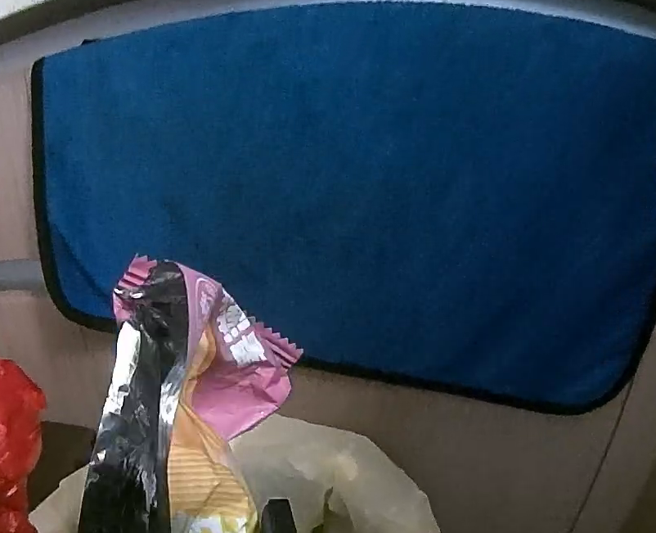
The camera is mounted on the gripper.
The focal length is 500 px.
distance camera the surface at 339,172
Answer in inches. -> 9.7 in
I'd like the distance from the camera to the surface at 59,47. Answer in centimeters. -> 25.7 cm
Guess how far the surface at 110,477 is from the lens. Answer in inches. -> 3.4 in
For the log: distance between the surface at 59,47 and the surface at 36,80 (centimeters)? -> 3.0 cm
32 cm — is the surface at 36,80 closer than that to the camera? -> yes
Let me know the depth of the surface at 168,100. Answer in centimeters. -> 24.2 cm
